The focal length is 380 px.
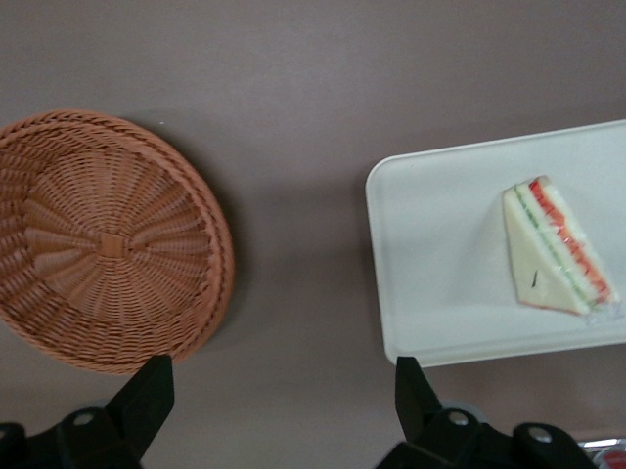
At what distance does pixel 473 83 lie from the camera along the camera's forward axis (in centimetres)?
38.7

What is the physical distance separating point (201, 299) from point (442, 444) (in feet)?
1.26

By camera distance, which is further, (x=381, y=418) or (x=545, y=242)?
(x=381, y=418)

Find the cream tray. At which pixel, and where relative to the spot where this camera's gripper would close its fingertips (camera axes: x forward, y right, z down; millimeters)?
(430, 245), offset (275, 145, -45)

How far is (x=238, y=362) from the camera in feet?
1.62

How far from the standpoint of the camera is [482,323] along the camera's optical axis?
46.5cm

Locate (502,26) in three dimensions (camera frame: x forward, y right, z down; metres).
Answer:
(0.371, 0.184, -0.210)

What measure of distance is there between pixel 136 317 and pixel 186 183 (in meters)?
0.20

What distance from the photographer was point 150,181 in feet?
1.35

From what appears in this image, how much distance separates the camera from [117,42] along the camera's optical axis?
15.17 inches

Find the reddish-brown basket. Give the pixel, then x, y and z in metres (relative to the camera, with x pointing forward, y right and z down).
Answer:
(109, 239), at (0.435, -0.238, 0.000)

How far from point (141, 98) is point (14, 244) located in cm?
22.5

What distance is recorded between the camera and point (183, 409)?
518mm

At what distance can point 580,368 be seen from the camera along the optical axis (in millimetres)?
481

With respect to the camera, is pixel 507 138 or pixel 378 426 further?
pixel 378 426

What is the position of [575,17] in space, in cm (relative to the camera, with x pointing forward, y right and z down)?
(36.7, 25.2, -21.6)

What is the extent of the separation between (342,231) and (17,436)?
36.0 cm

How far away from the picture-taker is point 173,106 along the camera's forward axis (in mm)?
402

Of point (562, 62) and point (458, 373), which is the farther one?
point (458, 373)

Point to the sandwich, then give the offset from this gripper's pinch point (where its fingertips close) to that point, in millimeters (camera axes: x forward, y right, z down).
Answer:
[557, 247], offset (204, 247, -44)
